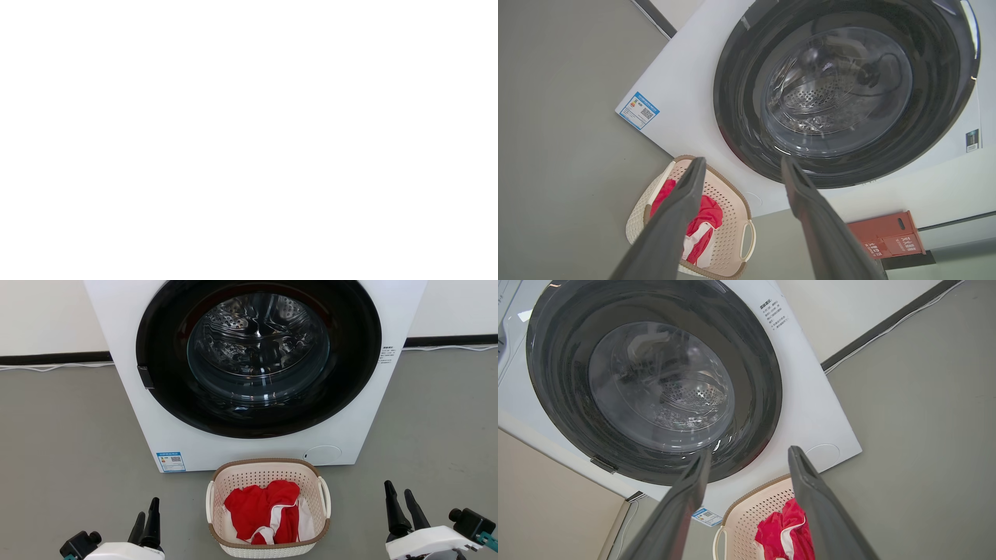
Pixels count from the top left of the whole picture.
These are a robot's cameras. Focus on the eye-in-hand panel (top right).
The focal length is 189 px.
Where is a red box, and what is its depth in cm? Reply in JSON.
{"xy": [887, 237], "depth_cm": 123.0}
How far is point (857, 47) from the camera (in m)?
0.343
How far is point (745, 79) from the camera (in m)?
0.384
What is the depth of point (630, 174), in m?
0.474
